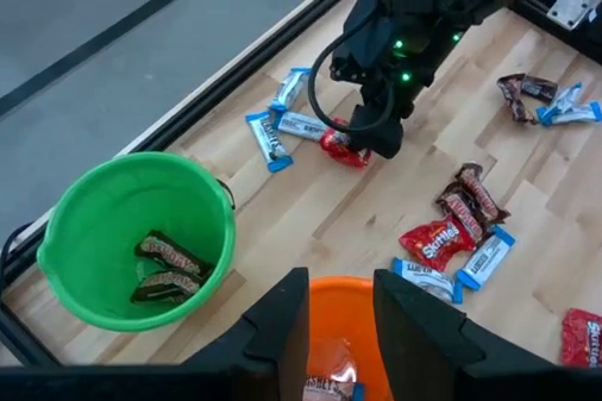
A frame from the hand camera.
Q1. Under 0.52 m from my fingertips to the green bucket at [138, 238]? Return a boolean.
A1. True

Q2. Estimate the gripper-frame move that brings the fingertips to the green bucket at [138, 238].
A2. 0.210 m left, then 0.121 m down, then 0.319 m forward

